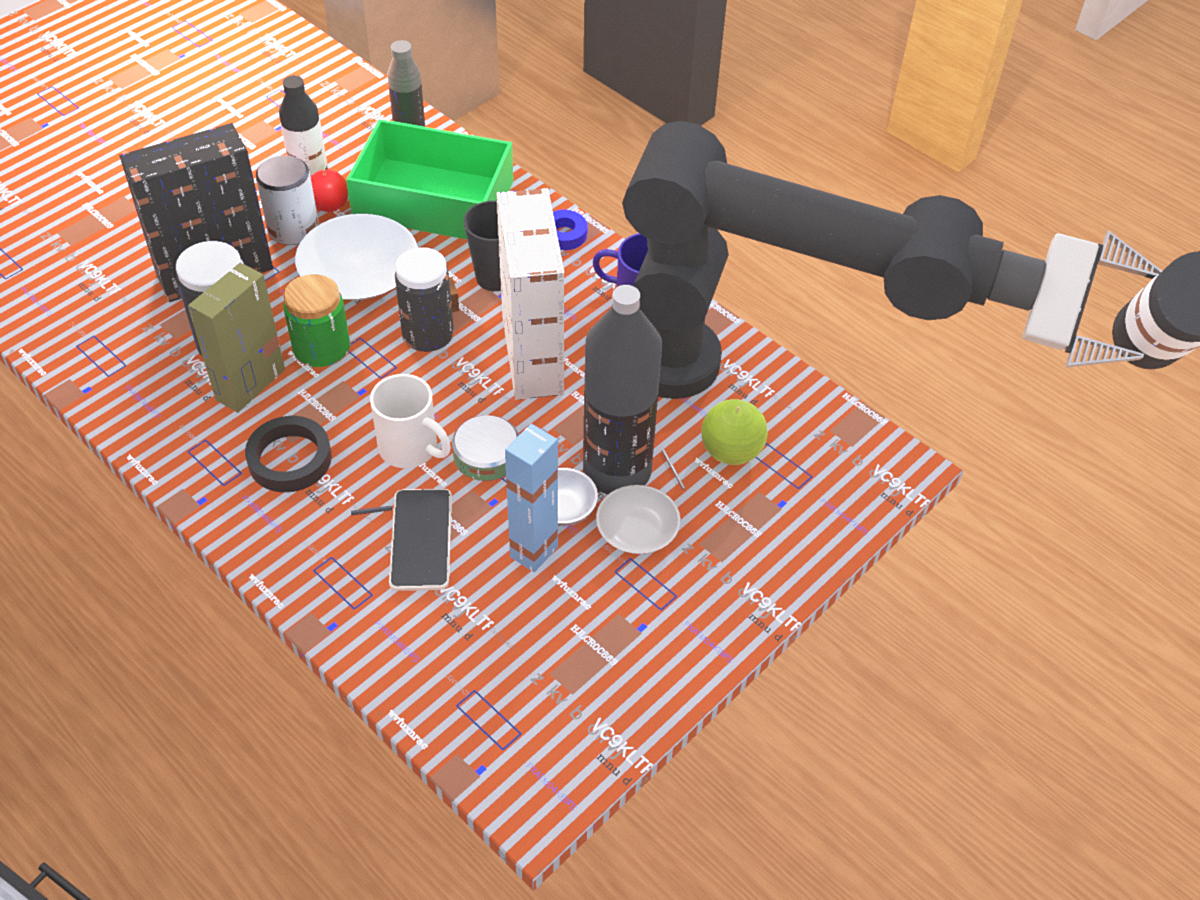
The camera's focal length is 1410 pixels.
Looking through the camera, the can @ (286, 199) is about 1.96 m away.
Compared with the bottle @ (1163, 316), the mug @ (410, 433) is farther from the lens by 0.29 m.
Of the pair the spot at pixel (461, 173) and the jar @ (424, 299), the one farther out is the spot at pixel (461, 173).
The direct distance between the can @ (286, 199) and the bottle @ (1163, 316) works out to 1.16 m.
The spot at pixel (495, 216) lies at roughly 1.96 m from the camera.
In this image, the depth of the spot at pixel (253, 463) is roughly 1.75 m.
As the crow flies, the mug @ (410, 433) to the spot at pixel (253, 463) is 0.20 m.
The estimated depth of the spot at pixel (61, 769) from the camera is 2.47 m.
